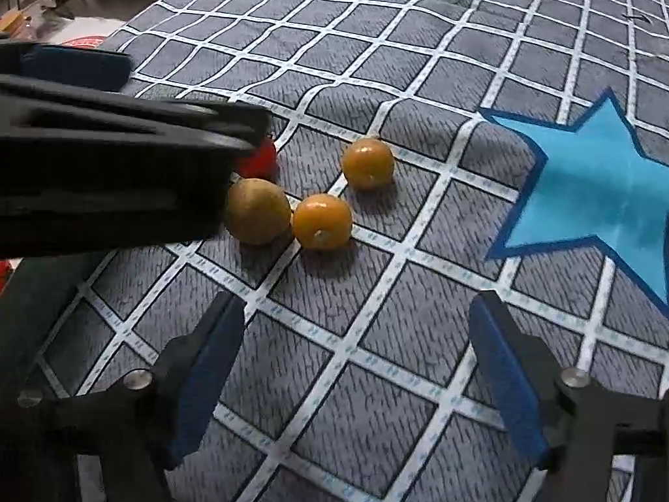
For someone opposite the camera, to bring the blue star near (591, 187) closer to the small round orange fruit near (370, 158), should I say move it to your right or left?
Right
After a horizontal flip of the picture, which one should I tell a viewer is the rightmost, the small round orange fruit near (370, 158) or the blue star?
The small round orange fruit
